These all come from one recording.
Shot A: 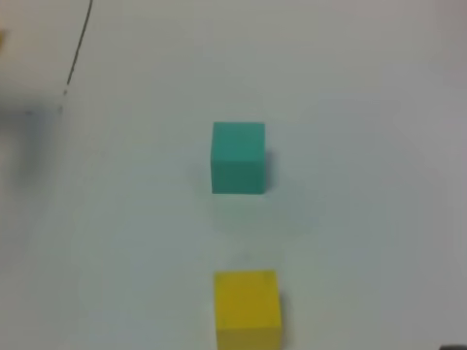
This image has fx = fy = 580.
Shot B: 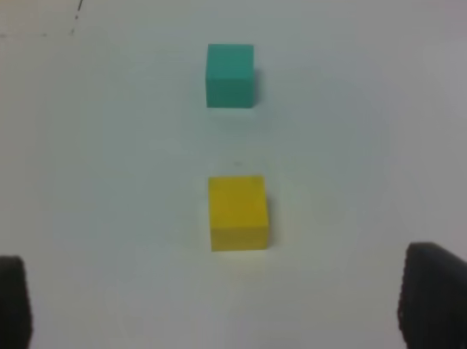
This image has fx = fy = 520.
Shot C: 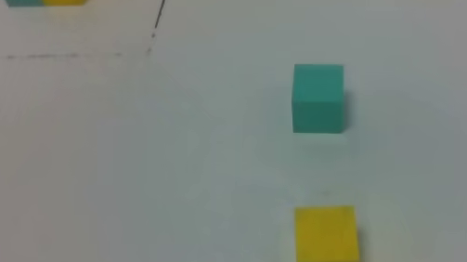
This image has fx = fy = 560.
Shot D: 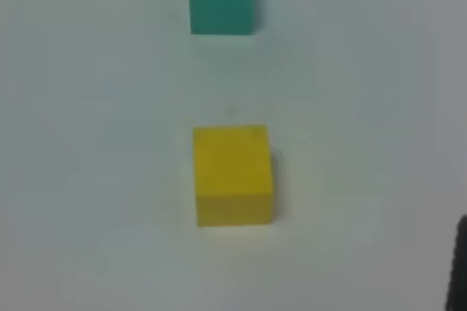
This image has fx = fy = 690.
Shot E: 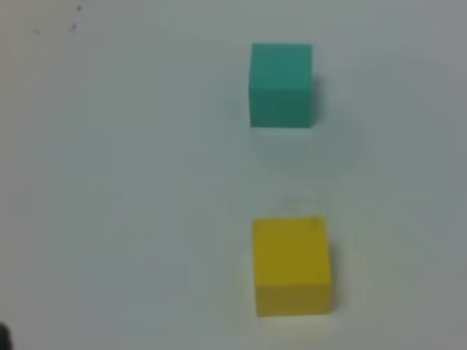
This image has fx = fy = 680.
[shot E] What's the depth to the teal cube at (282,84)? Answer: 17 inches
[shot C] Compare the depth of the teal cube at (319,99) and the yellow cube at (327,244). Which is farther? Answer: the teal cube
